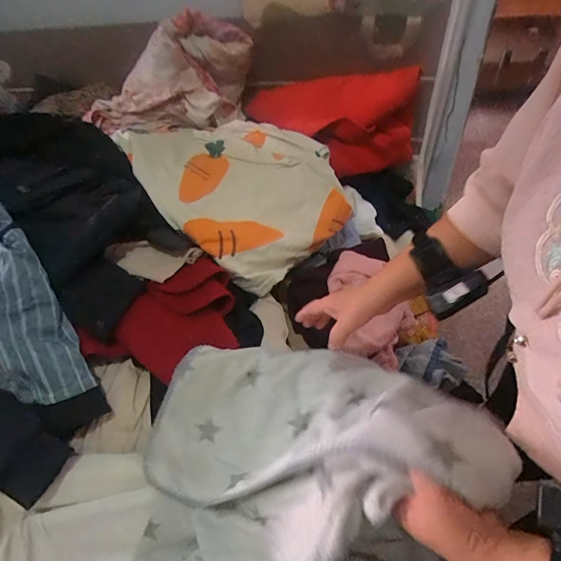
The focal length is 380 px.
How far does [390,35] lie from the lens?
0.95 metres

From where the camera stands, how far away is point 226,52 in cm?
98.9

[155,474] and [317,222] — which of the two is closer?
[155,474]

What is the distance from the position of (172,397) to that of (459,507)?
16.18 inches

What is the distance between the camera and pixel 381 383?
1.827 ft

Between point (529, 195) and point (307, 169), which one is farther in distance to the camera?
point (307, 169)

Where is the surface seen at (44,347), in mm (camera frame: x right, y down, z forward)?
(-349, 99, 568)

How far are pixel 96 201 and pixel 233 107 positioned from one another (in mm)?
494

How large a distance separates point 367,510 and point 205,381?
0.31m

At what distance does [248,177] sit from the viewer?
2.735 ft

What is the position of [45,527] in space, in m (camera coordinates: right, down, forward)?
(-0.320, 0.336, 0.524)

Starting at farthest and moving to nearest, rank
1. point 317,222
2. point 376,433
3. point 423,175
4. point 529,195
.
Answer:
point 423,175, point 317,222, point 376,433, point 529,195

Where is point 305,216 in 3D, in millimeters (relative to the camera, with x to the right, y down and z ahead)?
(54, -136, 815)

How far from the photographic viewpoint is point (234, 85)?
102.5 cm

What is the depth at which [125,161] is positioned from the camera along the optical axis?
803 mm

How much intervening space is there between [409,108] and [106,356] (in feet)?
3.07

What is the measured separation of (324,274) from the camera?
0.91 metres

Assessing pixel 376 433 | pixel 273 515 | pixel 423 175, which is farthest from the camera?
pixel 423 175

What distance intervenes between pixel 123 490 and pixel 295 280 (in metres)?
0.52

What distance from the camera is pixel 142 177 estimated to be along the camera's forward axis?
0.80m

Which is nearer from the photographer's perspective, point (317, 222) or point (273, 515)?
point (273, 515)

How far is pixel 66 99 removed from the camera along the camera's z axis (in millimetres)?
1153

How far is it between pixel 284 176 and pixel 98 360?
0.52 meters
